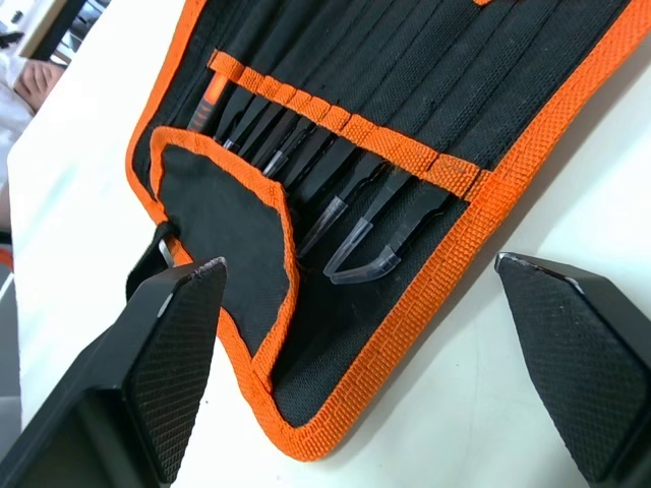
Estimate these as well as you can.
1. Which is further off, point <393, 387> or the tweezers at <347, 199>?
Looks like the tweezers at <347, 199>.
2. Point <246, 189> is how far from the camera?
It's 0.164 m away.
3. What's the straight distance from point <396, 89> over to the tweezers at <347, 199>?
Somewhere around 0.040 m.
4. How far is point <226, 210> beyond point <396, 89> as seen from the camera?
Point <226, 210> is 0.041 m farther back.
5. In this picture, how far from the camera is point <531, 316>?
I'd say 0.086 m.
